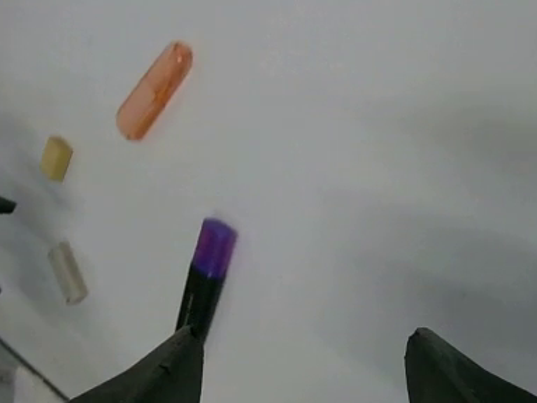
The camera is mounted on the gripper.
Q1. Which edge of the beige eraser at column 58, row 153, left or right as the camera sees it, should a person grab to hold it at the end nearest the gripper?
A1. Right.

Q2. Which direction, right or left, would the beige eraser travel in this view if relocated farther from the gripper on the same side?
A2. Left.

